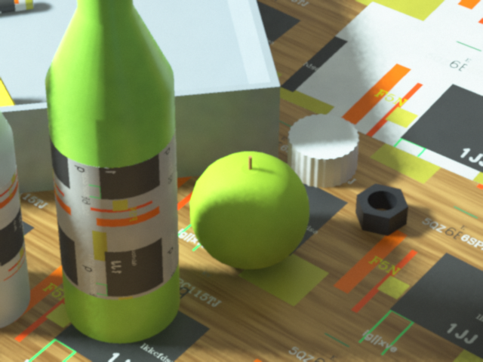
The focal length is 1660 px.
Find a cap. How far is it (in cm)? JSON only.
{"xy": [323, 150], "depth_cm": 117.8}
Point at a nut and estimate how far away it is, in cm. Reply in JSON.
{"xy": [384, 201], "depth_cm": 116.8}
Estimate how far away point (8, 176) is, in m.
1.016
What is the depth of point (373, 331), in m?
1.083
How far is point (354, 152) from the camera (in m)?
1.185
